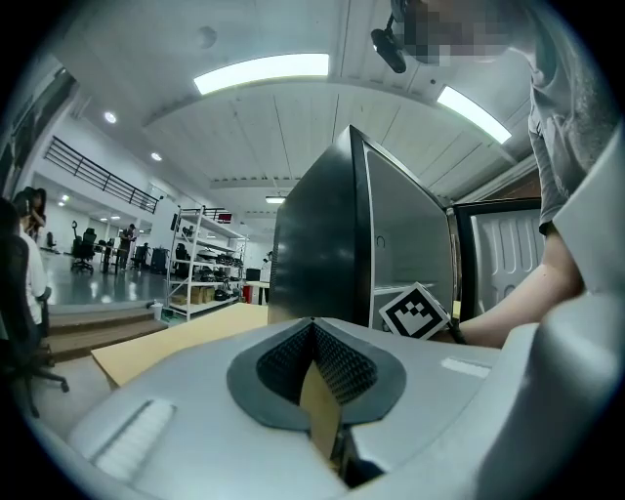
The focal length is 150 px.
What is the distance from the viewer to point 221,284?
2.966 meters

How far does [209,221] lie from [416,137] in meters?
3.662

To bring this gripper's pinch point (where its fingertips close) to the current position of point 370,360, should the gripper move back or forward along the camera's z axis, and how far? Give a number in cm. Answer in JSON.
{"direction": "back", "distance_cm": 5.4}

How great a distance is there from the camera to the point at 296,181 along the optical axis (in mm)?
2858

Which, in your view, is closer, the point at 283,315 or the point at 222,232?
the point at 283,315

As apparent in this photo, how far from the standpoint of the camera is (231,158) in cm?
216.4

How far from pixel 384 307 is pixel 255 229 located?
185.70 inches

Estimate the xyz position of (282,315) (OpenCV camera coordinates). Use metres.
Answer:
(-0.060, 0.144, 0.288)

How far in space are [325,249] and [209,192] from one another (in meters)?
4.054

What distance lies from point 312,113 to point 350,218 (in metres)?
2.028

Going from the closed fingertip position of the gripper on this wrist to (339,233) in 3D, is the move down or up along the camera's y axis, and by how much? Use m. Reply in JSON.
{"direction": "up", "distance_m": 0.068}

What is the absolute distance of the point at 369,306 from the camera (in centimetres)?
13.2

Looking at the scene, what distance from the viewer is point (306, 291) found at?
0.698 feet

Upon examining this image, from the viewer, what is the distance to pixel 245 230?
4.423 m

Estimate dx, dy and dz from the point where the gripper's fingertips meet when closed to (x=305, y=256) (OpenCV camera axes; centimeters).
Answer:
(-1.8, -3.9, 11.9)

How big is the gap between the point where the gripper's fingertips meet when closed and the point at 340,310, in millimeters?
40

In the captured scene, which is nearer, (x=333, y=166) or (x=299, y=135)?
(x=333, y=166)

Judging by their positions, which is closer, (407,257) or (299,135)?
(407,257)

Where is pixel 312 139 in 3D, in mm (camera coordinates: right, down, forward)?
(5, -1536, 1828)

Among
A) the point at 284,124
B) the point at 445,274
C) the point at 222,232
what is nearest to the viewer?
the point at 445,274

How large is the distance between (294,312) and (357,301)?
145 mm

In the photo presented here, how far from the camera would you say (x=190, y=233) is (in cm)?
224.1

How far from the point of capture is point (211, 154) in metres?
2.011

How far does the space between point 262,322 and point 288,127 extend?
2188 mm

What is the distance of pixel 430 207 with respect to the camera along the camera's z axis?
0.315 metres

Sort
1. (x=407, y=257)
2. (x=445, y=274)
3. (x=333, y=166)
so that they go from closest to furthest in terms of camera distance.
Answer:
(x=333, y=166)
(x=445, y=274)
(x=407, y=257)

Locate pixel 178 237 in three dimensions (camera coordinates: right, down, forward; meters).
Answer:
(-2.501, -0.172, 2.215)
